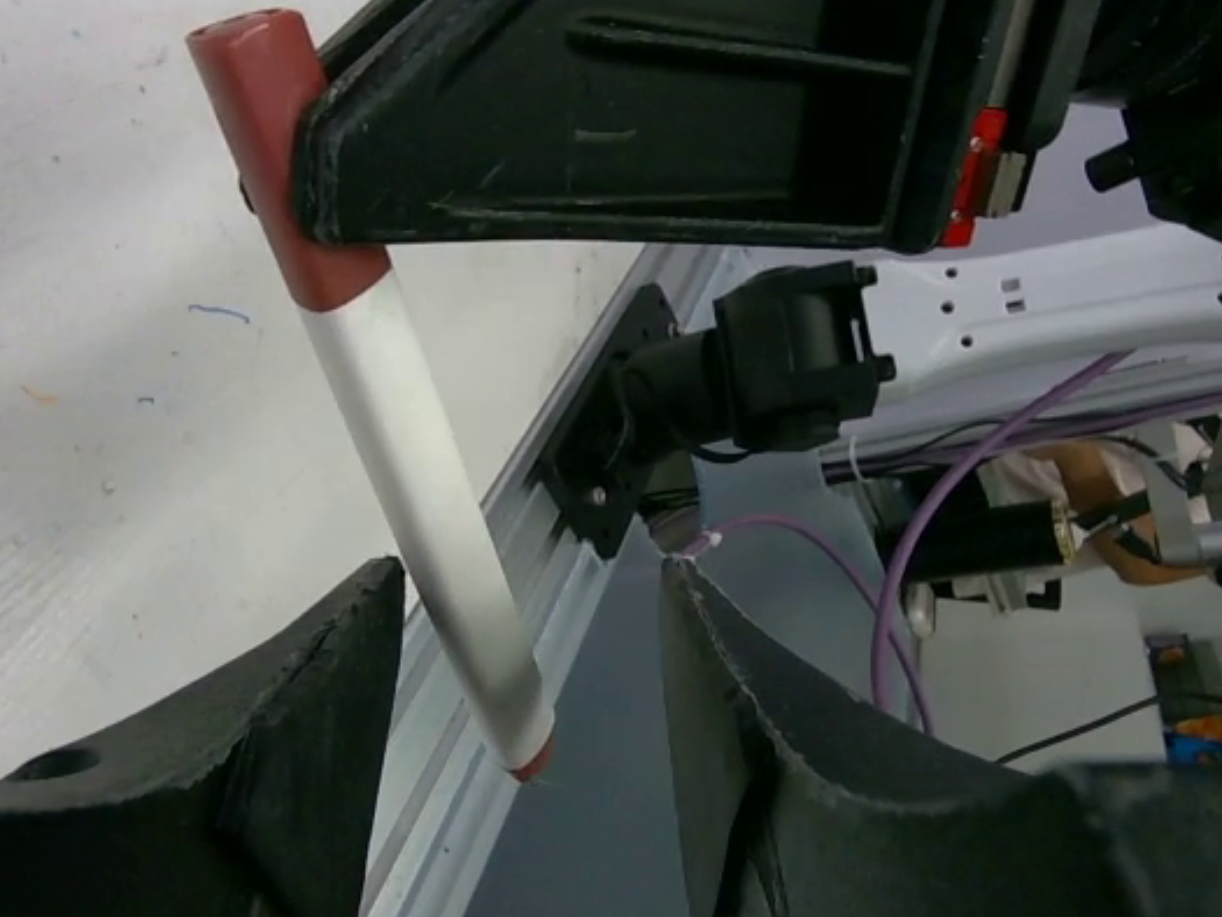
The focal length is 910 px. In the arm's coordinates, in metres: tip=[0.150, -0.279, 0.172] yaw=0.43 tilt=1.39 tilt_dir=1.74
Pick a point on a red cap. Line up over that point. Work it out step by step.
Red cap: at (273, 150)
Going straight down, the gripper lands at: (31, 664)
Gap right in the picture ≈ -0.074 m (measured in the arm's xy plane; from this camera angle, the point appears right of the landing spot)
Gap up in the picture ≈ 0.025 m
Picture right, in the arm's axes = (cos(yaw), sin(yaw)) = (cos(0.43), sin(0.43)) = (0.909, 0.417)
Picture up, in the arm's axes = (-sin(yaw), cos(yaw)) = (-0.417, 0.909)
Move = gap right * picture right + gap up * picture up = -0.074 * (0.909, 0.417) + 0.025 * (-0.417, 0.909) = (-0.078, -0.008) m
Target = tip + move = (0.150, -0.279) + (-0.078, -0.008) = (0.072, -0.287) m
Distance to move = sqrt((-0.078)^2 + (-0.008)^2) = 0.078 m
Lined up already (within 0.02 m)? 0.078 >= 0.02, so no
